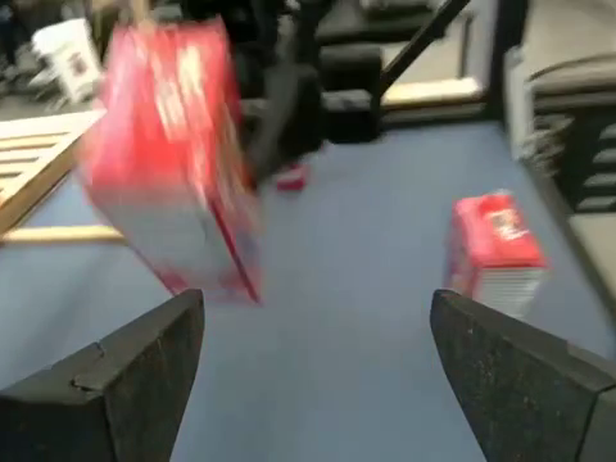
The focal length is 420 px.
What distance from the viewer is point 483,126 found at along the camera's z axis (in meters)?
0.643

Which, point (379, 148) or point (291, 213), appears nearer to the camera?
point (291, 213)

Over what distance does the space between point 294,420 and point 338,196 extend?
0.305 m

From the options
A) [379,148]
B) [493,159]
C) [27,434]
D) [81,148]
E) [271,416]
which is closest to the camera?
[27,434]

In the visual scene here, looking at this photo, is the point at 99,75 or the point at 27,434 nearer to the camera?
the point at 27,434

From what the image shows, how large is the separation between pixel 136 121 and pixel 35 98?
4755mm

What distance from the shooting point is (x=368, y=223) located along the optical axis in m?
0.500

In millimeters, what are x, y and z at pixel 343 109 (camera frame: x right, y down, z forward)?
(22, -77, 265)

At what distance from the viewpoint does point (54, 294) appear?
1.528 ft

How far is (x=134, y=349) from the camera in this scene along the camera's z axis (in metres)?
0.069

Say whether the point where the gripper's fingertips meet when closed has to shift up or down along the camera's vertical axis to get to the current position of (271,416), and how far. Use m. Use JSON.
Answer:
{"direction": "down", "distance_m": 0.124}

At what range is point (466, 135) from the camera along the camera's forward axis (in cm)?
63.0

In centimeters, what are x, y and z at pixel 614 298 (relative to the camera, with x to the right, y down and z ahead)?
(26.7, 5.9, 37.8)

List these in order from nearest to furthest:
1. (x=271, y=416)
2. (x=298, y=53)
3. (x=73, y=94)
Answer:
1. (x=298, y=53)
2. (x=271, y=416)
3. (x=73, y=94)

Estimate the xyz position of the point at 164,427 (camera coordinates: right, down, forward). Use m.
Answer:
(-0.028, 0.039, 0.079)

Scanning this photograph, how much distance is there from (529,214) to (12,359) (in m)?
0.570

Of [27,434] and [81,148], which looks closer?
[27,434]

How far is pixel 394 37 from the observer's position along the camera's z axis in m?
0.941

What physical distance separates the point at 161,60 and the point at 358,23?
97.0 cm

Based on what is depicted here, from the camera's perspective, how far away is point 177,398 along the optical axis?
0.085 m

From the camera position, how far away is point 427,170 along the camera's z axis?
572mm

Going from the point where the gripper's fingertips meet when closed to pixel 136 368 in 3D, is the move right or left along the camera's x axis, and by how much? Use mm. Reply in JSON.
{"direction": "left", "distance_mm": 31}

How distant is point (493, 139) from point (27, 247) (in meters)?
0.674

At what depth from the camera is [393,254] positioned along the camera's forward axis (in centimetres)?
45.4

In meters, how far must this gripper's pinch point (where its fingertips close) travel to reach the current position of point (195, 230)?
0.050

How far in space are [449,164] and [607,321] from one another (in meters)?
0.279

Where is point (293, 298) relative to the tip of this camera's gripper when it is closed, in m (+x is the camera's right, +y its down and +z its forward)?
(-0.018, 0.048, 0.310)
